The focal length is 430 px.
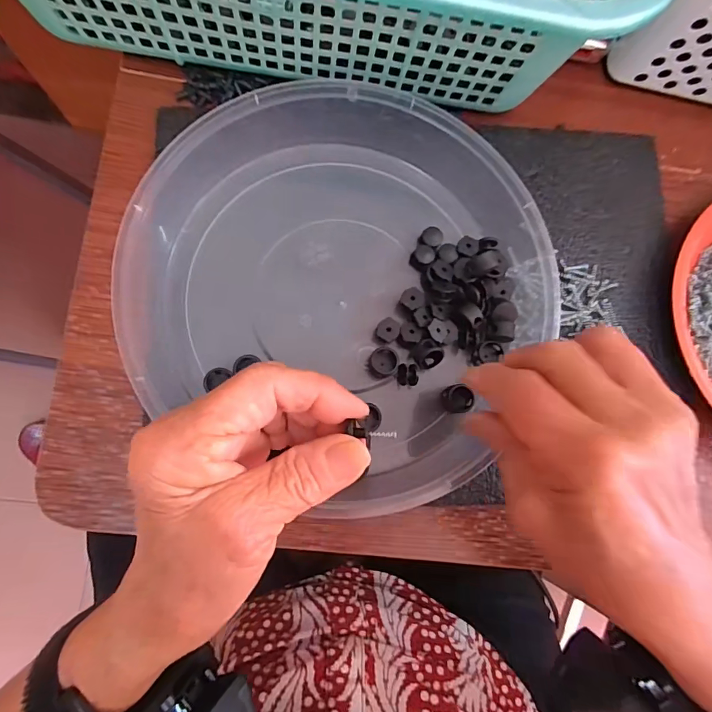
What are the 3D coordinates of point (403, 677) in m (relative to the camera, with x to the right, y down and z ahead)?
(0.028, 0.196, 0.254)

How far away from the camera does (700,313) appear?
0.278 metres

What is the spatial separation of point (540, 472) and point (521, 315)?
5.38 inches

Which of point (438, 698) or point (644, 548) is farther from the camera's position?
point (438, 698)

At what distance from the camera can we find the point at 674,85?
0.323 metres

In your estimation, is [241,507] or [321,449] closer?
[241,507]

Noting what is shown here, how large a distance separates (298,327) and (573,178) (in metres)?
0.217

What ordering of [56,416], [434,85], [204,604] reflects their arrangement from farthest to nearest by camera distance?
[434,85] → [56,416] → [204,604]

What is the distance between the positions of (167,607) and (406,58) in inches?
11.74

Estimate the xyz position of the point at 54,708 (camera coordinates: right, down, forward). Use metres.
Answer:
(-0.119, 0.139, 0.159)

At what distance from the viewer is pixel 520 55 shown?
0.247 metres

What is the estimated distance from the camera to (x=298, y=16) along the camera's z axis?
0.235m

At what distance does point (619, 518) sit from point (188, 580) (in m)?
0.149

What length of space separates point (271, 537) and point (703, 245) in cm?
32.9

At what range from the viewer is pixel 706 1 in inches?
10.43

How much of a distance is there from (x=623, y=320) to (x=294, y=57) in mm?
264

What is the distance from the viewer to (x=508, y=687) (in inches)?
11.63

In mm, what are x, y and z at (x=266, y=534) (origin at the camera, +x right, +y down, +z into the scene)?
(-32, 63, 147)

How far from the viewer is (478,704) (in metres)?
0.272

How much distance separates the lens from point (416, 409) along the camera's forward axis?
268mm

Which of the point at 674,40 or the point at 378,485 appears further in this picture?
the point at 674,40

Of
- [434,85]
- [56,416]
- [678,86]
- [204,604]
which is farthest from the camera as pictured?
[678,86]

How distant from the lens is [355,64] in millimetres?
269
